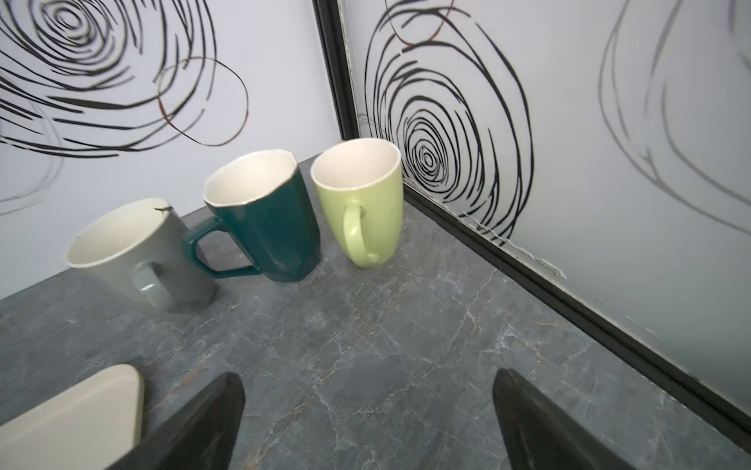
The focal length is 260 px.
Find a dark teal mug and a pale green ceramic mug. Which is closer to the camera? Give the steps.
Dark teal mug: at (256, 199), depth ≈ 20.1 cm
Pale green ceramic mug: at (356, 172), depth ≈ 27.5 cm
Depths: 20.1 < 27.5
Closer: dark teal mug
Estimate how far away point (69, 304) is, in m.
0.324
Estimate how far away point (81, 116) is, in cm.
34.4
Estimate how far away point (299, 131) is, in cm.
49.2
